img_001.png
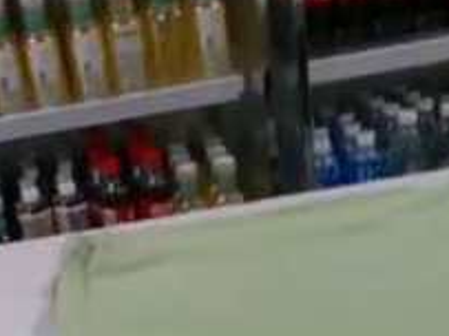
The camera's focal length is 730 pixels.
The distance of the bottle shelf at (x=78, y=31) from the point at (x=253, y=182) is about 0.41m.
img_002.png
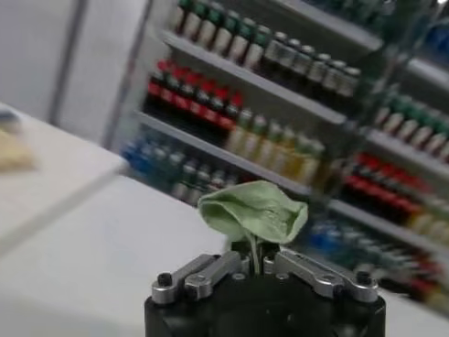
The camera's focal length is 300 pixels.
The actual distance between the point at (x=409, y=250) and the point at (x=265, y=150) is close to 0.98m.
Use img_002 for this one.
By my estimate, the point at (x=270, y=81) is 1.27m from the camera.
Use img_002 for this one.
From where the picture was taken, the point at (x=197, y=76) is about 1.42m away.
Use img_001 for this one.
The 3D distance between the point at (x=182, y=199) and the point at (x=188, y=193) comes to 0.02m.
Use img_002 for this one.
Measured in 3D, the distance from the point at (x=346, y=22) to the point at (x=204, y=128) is 0.74m.
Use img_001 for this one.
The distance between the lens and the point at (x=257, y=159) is 1.32m.
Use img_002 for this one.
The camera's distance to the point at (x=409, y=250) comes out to 1.55m.
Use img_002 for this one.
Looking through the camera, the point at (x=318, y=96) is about 1.33m away.
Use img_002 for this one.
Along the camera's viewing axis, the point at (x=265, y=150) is 1.36m out.
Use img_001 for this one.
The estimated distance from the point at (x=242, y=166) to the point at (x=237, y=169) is 0.01m.
